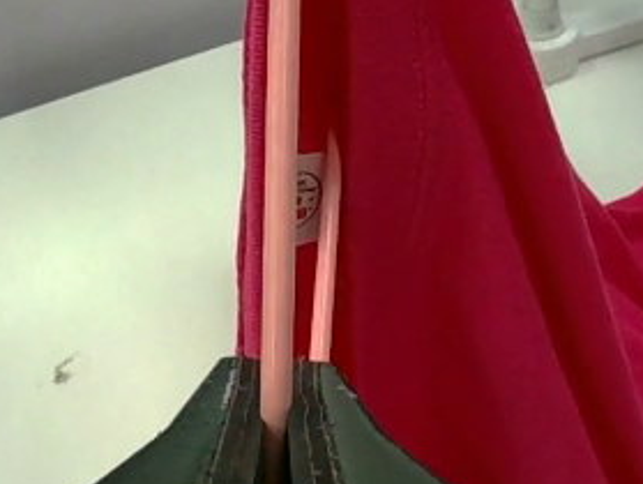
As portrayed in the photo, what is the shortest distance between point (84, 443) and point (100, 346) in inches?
2.54

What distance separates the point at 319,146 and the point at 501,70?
0.049 meters

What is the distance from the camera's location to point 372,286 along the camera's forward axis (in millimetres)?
181

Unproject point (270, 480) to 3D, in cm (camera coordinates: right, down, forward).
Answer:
(-0.7, 3.1, 11.6)

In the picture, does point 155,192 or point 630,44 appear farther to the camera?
point 630,44

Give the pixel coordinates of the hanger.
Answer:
(282, 49)

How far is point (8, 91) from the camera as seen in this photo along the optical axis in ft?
2.326

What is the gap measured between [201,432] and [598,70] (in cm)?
59.4

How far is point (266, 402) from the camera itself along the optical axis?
0.120 metres

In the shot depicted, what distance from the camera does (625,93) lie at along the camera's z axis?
62.1 centimetres

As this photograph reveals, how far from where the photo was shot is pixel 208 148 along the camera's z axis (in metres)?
0.624

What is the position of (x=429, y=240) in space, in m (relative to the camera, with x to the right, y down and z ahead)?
(0.022, 0.000, 0.188)

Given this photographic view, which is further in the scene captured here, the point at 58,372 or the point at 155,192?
the point at 155,192

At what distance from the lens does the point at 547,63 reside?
62.6 cm

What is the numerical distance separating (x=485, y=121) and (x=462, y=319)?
1.67 inches

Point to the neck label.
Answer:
(307, 192)

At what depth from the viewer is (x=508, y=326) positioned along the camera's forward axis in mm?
204

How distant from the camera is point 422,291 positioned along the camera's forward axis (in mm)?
190

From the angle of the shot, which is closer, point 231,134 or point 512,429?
point 512,429
